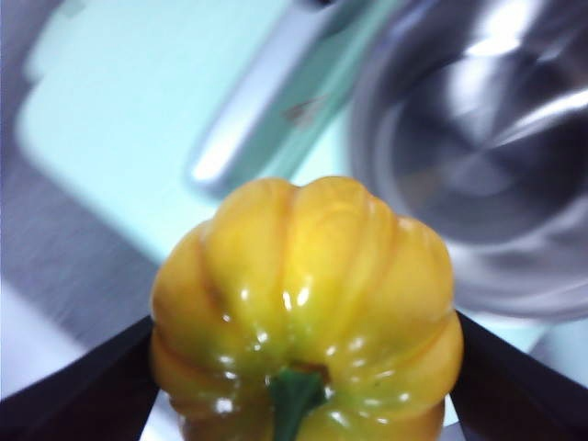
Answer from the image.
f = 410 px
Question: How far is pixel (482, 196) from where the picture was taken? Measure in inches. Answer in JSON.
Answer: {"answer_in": 9.4}

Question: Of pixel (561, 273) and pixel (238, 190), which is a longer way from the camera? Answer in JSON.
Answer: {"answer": "pixel (561, 273)"}

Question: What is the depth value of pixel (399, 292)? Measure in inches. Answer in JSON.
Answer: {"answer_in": 3.2}

